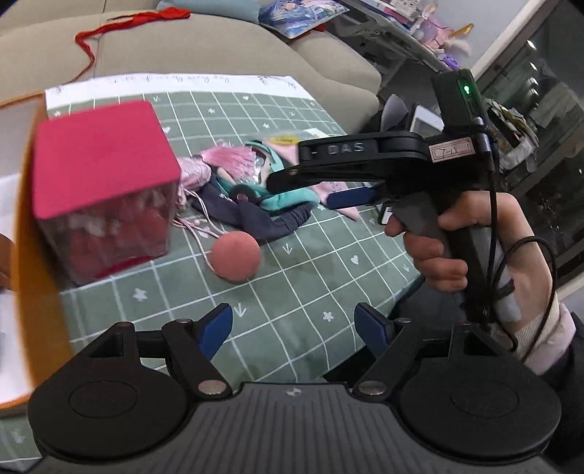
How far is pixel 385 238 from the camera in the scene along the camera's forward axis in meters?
0.438

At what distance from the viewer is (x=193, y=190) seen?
0.983 feet

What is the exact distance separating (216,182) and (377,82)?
95.0 centimetres

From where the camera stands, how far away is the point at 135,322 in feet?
0.704

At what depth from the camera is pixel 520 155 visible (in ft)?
3.855

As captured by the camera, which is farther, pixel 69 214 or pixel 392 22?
pixel 392 22

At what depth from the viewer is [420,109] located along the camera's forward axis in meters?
0.340

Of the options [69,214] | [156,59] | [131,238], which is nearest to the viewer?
[69,214]

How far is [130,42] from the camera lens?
445 mm

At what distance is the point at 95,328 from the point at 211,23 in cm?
94.0

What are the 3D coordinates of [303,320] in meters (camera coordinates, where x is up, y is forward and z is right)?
(-0.085, 0.294, 0.012)

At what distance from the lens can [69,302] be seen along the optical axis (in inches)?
7.44

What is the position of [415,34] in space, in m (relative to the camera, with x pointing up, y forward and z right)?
(1.446, 1.328, 0.847)

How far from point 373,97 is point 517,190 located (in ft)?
4.501

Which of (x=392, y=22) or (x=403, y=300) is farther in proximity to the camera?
(x=392, y=22)

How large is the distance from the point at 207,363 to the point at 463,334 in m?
0.082

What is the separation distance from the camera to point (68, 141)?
0.484 ft

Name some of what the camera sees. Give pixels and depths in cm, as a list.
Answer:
- red box (106, 171): 15.4 cm
